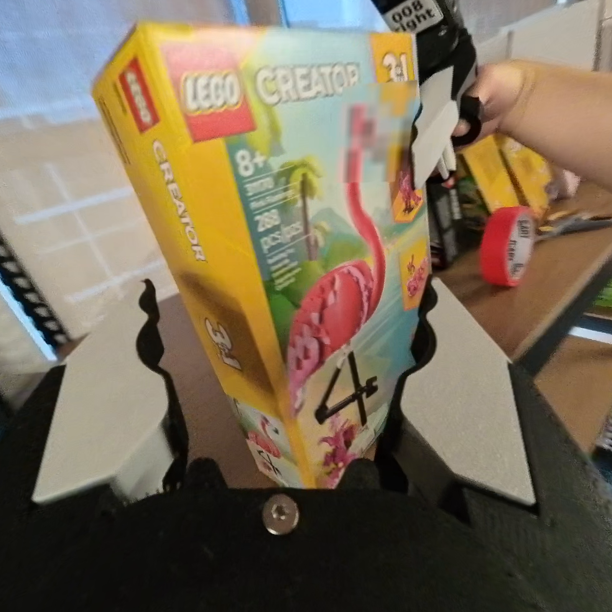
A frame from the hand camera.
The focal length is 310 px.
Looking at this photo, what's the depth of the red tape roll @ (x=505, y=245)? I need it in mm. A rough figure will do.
About 350 mm.
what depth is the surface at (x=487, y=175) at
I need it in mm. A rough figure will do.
About 444 mm.
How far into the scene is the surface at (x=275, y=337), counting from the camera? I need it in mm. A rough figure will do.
About 154 mm.
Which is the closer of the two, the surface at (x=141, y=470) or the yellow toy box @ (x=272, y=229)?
The surface at (x=141, y=470).
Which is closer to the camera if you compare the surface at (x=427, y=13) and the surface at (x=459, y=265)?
The surface at (x=427, y=13).
